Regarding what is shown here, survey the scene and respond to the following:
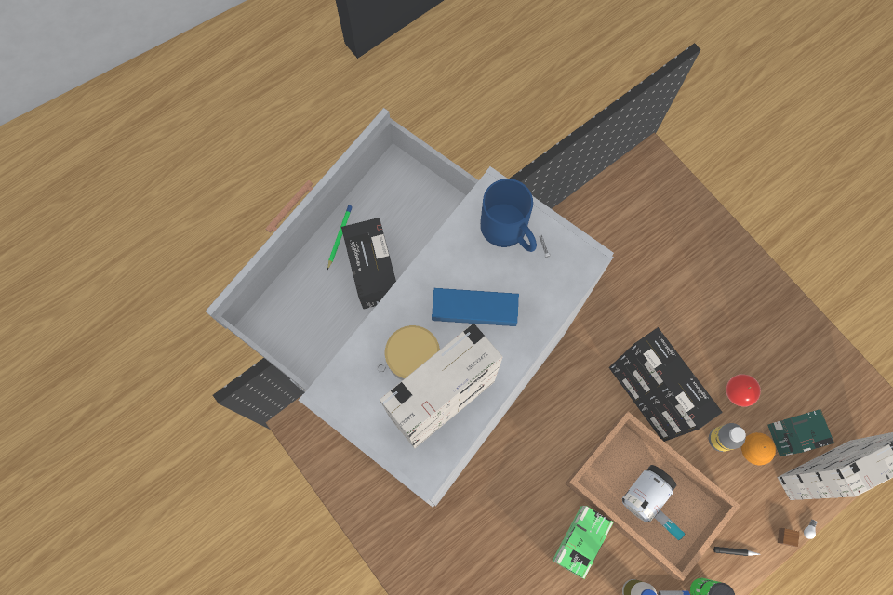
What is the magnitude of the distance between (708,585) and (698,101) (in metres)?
2.026

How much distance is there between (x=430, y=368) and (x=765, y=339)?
111.3 centimetres

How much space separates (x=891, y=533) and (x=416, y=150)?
221.8cm

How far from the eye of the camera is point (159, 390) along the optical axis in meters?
2.785

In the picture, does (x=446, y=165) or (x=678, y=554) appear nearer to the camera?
(x=446, y=165)

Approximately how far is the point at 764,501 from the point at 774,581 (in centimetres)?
104.6

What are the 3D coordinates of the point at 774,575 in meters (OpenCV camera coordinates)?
(1.071, 0.910, 2.620)

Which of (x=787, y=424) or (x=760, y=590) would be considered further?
(x=760, y=590)

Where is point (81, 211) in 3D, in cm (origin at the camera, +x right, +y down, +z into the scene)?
(-134.8, -31.8, 296.2)

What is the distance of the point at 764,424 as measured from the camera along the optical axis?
1807 mm

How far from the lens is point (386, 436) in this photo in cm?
122.8

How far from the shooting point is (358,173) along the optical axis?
4.694ft

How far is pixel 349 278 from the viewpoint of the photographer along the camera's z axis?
4.629 ft

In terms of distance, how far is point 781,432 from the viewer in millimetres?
1745

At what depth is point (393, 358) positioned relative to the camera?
122.5 centimetres

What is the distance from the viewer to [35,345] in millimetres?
2827

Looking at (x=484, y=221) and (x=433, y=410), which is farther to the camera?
(x=484, y=221)

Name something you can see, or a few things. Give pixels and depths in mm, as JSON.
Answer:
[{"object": "can", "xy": [409, 350], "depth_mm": 1229}, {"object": "battery", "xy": [669, 525], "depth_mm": 1726}]
